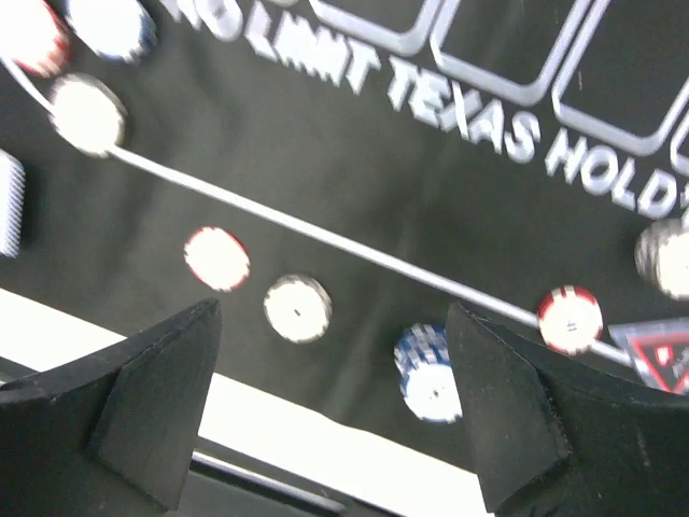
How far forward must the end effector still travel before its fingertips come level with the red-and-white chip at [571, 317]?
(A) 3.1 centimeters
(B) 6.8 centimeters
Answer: B
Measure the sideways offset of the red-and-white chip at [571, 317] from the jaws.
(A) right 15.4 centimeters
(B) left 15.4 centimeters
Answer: A
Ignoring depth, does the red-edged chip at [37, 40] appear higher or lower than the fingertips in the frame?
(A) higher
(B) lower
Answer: A
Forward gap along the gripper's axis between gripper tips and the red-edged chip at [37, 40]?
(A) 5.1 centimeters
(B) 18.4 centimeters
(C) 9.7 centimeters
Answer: B
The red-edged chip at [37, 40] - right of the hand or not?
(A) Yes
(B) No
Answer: B
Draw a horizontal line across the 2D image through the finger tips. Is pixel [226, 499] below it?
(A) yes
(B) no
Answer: A
